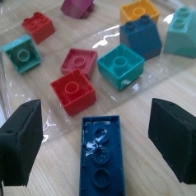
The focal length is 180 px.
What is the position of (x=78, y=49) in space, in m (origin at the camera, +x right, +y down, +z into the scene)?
(-0.021, -0.054, 0.195)

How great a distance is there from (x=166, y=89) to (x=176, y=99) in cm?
1.3

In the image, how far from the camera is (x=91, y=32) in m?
0.227

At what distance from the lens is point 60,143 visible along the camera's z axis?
158mm

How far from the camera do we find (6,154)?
0.211 ft

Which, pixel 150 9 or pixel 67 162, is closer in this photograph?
pixel 67 162

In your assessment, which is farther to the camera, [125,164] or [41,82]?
[41,82]

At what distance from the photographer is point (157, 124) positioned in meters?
0.095

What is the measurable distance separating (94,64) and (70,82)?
0.041 meters

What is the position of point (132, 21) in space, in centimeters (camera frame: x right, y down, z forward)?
(3.3, -7.4, 17.8)

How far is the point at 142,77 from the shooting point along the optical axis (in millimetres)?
183

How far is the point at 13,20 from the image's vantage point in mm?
269

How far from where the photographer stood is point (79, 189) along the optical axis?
12.5 cm

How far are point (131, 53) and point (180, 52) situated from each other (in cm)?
5.3

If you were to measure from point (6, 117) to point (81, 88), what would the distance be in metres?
0.085

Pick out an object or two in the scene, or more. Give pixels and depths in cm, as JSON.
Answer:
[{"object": "dark blue brick", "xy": [100, 158], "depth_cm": 13.9}]

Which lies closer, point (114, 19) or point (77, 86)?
point (77, 86)

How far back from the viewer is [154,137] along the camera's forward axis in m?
0.098
